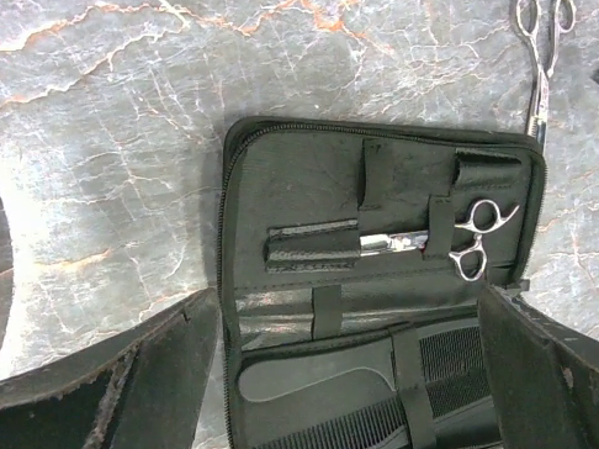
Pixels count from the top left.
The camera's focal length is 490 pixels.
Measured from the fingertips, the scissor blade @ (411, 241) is 15.2 cm away.
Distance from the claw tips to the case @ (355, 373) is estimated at 14.6 cm.
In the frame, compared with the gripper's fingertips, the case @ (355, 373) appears lower.
